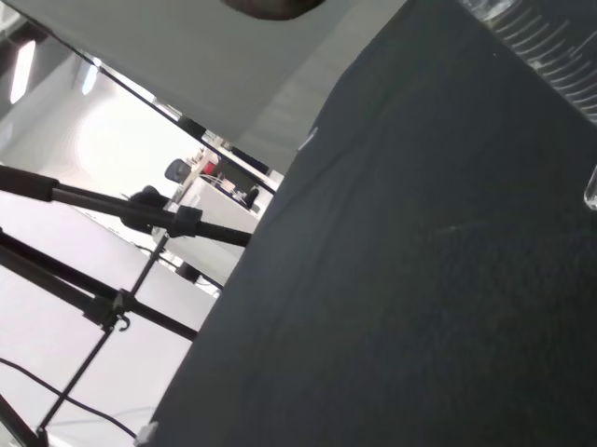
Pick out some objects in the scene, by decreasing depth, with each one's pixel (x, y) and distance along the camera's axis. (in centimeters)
black office chair: [177, 171]; 653.5 cm
white desk: [216, 260]; 273.4 cm
black tripod: [104, 305]; 77.8 cm

